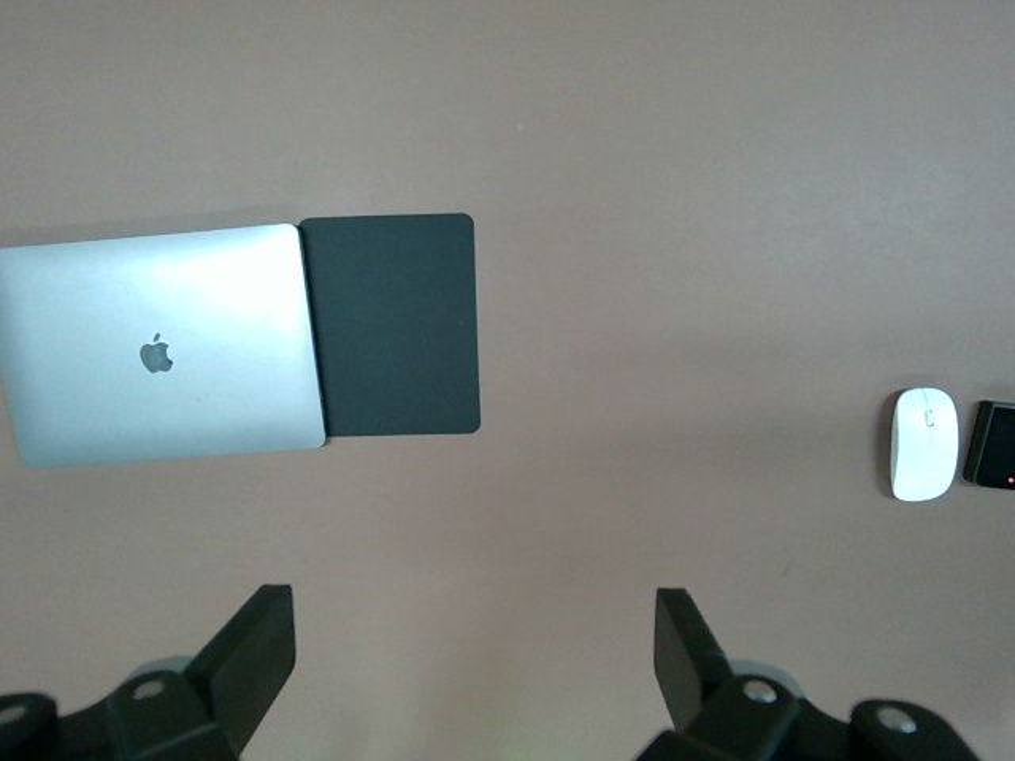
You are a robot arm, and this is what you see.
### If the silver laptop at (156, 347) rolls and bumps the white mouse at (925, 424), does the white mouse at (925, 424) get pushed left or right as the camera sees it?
right

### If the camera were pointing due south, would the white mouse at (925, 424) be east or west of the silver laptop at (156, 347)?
west

